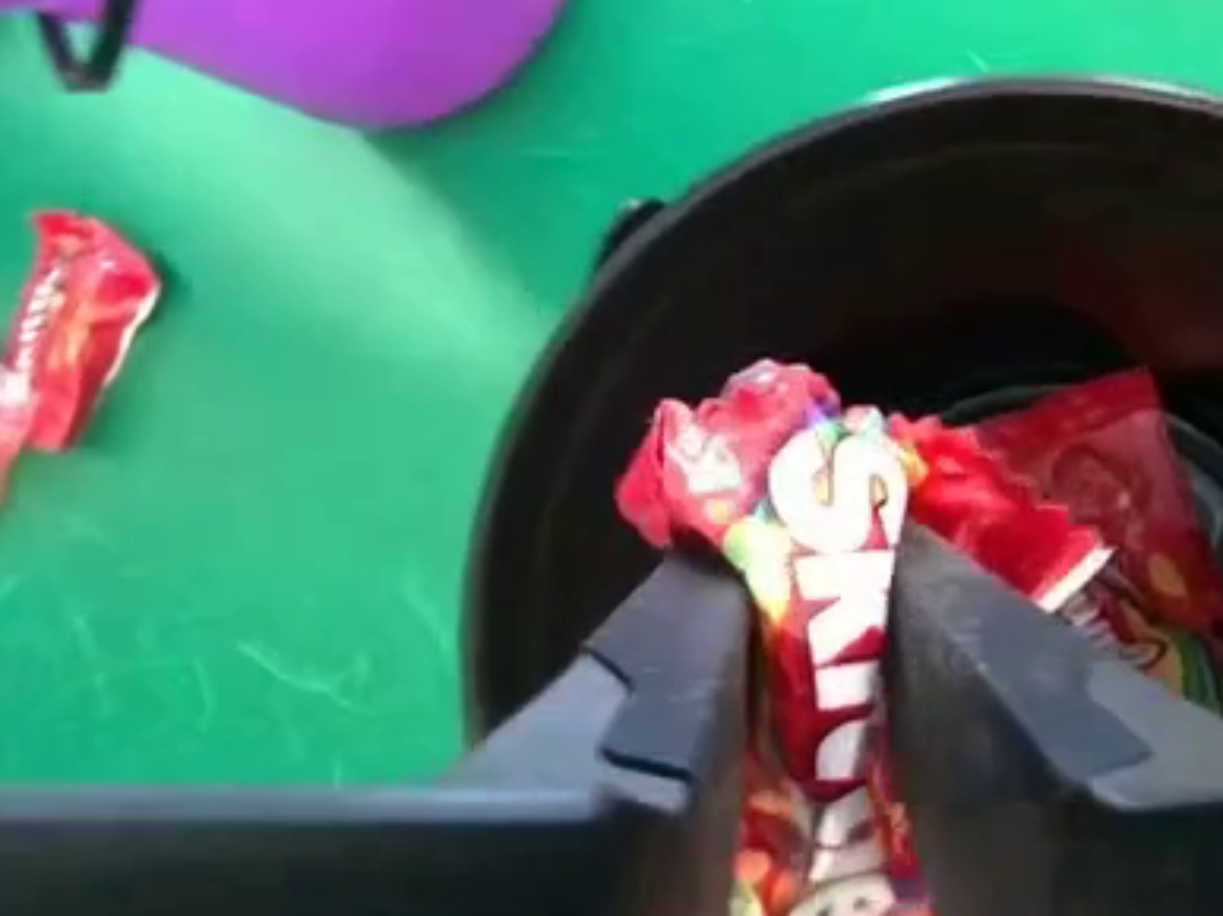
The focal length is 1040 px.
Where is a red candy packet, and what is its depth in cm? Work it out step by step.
Location: (90, 289)
Opposite edges: (53, 449), (104, 224)
Span in pixels = √((104 − 53)² + (449 − 224)²) = 231 px
Physical span ≈ 7.8 cm
Depth = focal length × physical span ÷ span in pixels = 1040 × 7.8 ÷ 231 = 35.1 cm
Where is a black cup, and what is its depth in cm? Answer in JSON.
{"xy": [1016, 235], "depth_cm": 16.9}
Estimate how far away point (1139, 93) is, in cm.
13.1
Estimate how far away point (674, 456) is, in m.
0.102
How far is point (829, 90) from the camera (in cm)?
27.7
